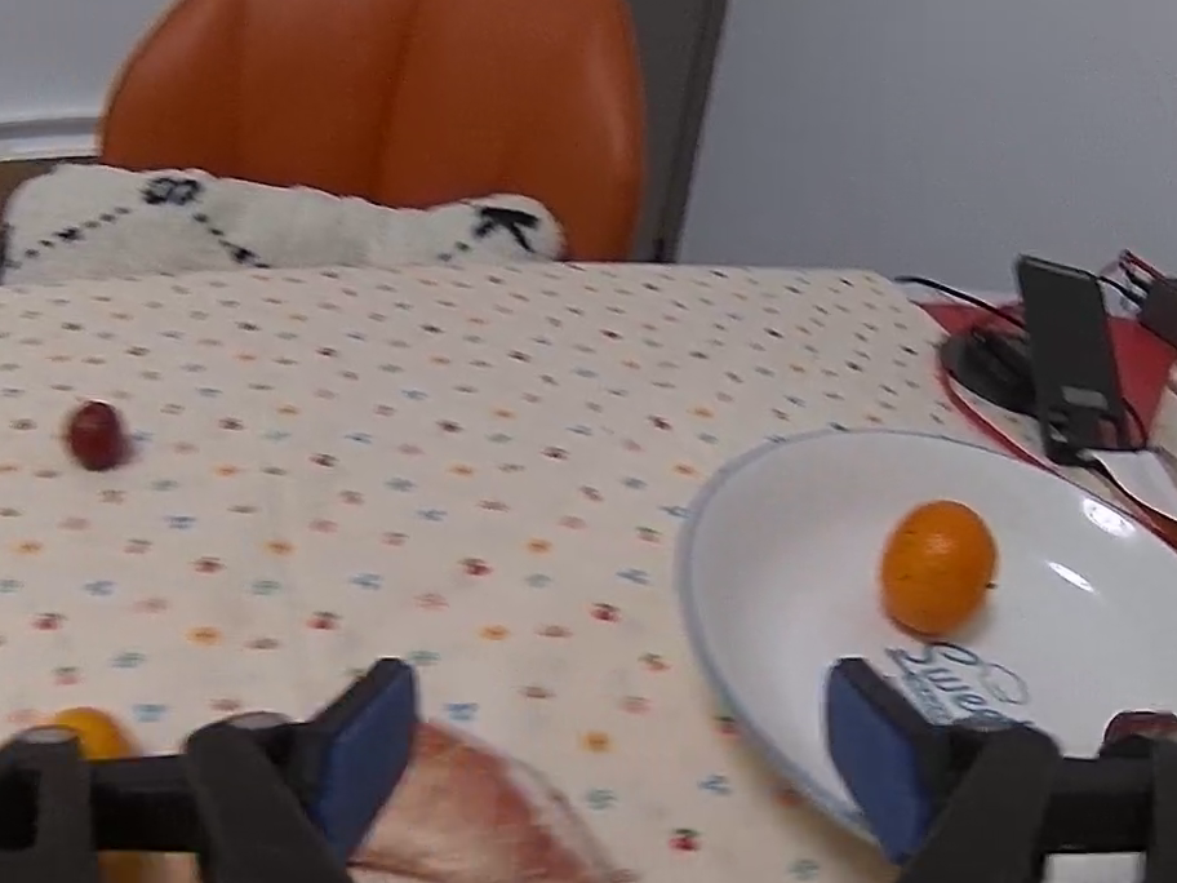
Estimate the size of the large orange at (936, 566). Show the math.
Physical size ≈ 4.4 cm
Opposite edges: (900, 625), (971, 510)
Size in the image = √((971 − 900)² + (625 − 510)²) = 135 px
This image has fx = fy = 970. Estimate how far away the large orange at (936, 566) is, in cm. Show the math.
Distance from the camera = focal length × physical size / size in the image = 970 × 4.4 / 135 = 31.6 cm
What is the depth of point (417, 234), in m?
0.697
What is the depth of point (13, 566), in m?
0.265
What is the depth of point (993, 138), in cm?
111.8
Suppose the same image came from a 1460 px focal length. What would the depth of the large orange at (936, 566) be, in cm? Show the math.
Distance from the camera = focal length × physical size / size in the image = 1460 × 4.4 / 135 = 47.6 cm
